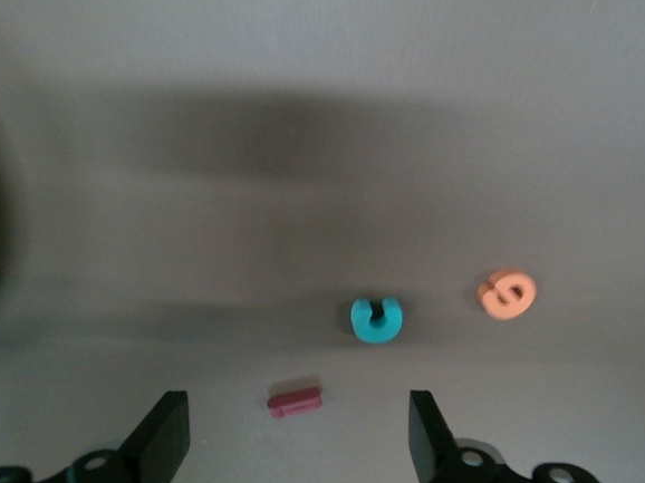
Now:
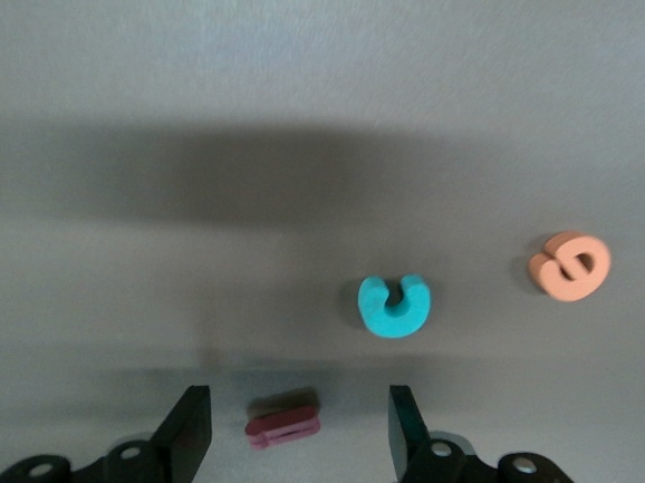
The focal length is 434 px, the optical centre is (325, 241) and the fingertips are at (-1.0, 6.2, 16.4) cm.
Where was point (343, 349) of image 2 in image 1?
[338, 348]
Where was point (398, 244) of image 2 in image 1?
[380, 276]
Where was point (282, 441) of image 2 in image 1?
[294, 413]
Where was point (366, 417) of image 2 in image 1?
[355, 398]
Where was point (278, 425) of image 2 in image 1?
[291, 401]
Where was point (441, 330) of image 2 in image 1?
[411, 338]
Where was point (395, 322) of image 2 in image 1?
[377, 333]
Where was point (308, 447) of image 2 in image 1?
[313, 418]
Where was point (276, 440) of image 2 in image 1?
[289, 412]
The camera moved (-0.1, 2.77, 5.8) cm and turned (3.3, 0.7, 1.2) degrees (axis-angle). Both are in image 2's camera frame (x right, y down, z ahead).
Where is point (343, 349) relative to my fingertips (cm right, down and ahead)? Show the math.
Match in image 1: (338, 348)
Lens distortion: small
Corrected for the turn = (338, 348) rotated by (-3.3, -0.7, -1.2) degrees = (335, 375)
Shift in y = 375 - 349 = 26 px
Pixels from centre = 375 - 241 = 134 px
Depth = (focal length * move down - pixels from centre * move ahead) / shift = (434 * 2.77 - 134 * 5.8) / 26 = (1202.18 - 777.2) / 26 = 424.98 / 26 = 16.3 cm
Right of the camera = (x - centre x) * depth / focal length = (343 - 325) * 16.3 / 434 = 0.7 cm
Down from the camera = (y - centre y) * depth / focal length = (349 - 241) * 16.3 / 434 = 4.1 cm
Offset = (right, down, depth) - fingertips = (0.7, 4.1, 16.3) - (-1.0, 6.2, 16.4) = (1.7, -2.1, -0.1) cm
Is that point where the fingertips would close? no
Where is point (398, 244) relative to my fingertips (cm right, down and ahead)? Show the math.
Match in image 1: (380, 276)
Lens distortion: small
Corrected for the turn = (380, 276) rotated by (-3.3, -0.7, -1.2) degrees = (376, 300)
Shift in y = 300 - 244 = 56 px
Pixels from centre = 300 - 241 = 59 px
Depth = (focal length * move down - pixels from centre * move ahead) / shift = (434 * 2.77 - 59 * 5.8) / 56 = (1202.18 - 342.2) / 56 = 859.98 / 56 = 15.4 cm
Right of the camera = (x - centre x) * depth / focal length = (398 - 325) * 15.4 / 434 = 2.6 cm
Down from the camera = (y - centre y) * depth / focal length = (244 - 241) * 15.4 / 434 = 0.1 cm
Offset = (right, down, depth) - fingertips = (2.6, 0.1, 15.4) - (-1.0, 6.2, 16.4) = (3.6, -6.1, -1.0) cm
Is that point where the fingertips would close? no
